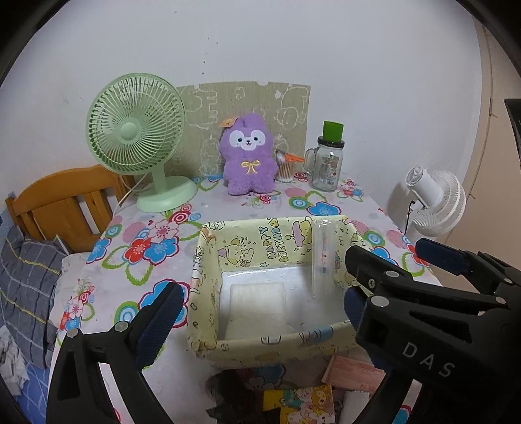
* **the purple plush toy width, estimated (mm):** 131
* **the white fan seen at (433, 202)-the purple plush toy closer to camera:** purple plush toy
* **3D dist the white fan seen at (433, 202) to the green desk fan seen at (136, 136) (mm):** 916
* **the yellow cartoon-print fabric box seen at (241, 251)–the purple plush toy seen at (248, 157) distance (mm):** 280
